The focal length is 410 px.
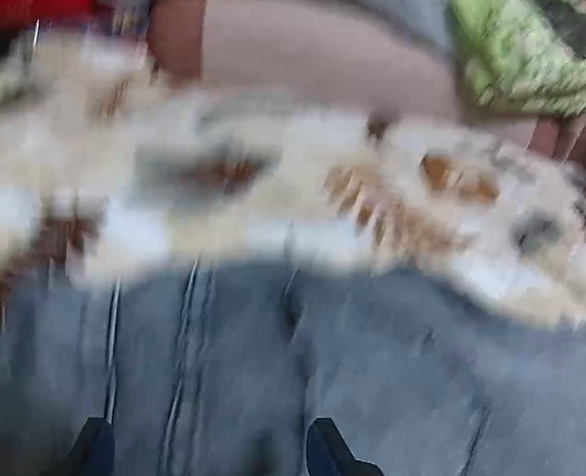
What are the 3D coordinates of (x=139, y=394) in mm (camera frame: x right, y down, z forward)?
(-65, 66, 155)

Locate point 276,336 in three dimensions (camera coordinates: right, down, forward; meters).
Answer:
(-0.008, 0.050, 0.202)

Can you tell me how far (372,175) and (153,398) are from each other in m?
0.34

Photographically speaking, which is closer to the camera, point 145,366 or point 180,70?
point 145,366

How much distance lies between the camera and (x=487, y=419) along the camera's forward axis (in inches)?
8.29

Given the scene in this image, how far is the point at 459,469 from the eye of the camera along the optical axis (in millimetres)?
179

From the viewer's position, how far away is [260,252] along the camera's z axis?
0.28 metres

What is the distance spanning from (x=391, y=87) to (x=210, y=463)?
0.62 m

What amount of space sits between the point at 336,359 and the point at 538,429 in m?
0.15

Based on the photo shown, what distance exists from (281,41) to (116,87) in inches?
10.09

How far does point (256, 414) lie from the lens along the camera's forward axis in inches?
6.25

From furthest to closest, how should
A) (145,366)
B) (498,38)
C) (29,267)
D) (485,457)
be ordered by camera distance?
1. (498,38)
2. (29,267)
3. (485,457)
4. (145,366)

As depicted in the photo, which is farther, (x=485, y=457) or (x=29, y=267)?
(x=29, y=267)

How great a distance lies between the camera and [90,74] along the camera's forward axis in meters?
0.50

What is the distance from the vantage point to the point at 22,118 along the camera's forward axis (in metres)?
0.40

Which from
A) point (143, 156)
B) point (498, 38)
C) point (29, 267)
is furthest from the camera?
point (498, 38)

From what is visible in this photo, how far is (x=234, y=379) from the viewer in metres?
0.17

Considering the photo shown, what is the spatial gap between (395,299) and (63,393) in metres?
0.21

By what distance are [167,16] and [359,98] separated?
0.33 m

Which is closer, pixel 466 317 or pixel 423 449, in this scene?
pixel 423 449

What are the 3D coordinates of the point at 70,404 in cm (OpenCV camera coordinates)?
(-9.5, 7.0, 14.5)

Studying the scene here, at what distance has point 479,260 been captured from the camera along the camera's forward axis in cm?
35.1

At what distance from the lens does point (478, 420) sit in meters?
0.21
